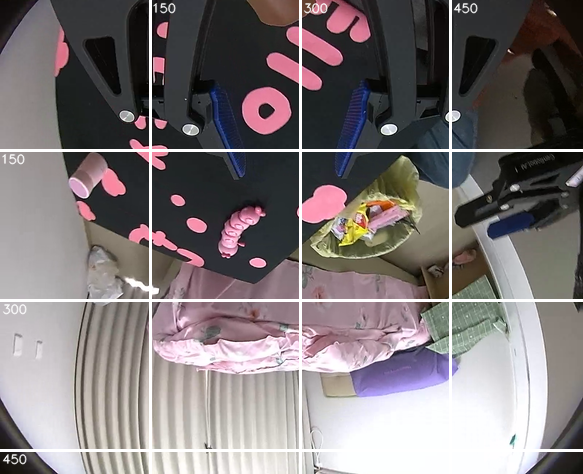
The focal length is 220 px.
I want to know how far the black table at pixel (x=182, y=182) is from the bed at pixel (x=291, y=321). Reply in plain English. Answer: In the real scene, the black table at pixel (x=182, y=182) and the bed at pixel (x=291, y=321) are separated by 59.6 centimetres, point to point.
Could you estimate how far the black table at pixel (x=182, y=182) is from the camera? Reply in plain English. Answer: Measured from the camera, the black table at pixel (x=182, y=182) is 32.3 centimetres away.
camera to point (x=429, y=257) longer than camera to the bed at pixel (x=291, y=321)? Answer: Yes
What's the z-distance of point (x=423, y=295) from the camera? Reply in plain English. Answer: Point (x=423, y=295) is at a depth of 165.3 centimetres.
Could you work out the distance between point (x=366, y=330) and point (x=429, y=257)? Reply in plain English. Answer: A straight line from point (x=366, y=330) to point (x=429, y=257) would be 106.3 centimetres long.
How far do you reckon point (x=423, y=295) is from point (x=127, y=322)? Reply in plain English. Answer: Measured point to point, point (x=423, y=295) and point (x=127, y=322) are 276.6 centimetres apart.
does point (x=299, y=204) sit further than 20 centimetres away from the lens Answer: Yes
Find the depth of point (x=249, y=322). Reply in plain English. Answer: Point (x=249, y=322) appears at a camera distance of 63.8 centimetres.
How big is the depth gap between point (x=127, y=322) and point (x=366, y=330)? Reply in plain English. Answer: The depth gap between point (x=366, y=330) and the farther point (x=127, y=322) is 66.4 centimetres.
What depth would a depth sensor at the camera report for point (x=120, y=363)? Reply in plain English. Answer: From the viewpoint of this photo, point (x=120, y=363) is 135.8 centimetres away.
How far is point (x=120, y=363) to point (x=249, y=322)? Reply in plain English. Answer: In the real scene, point (x=120, y=363) and point (x=249, y=322) are separated by 189.9 centimetres, point to point.
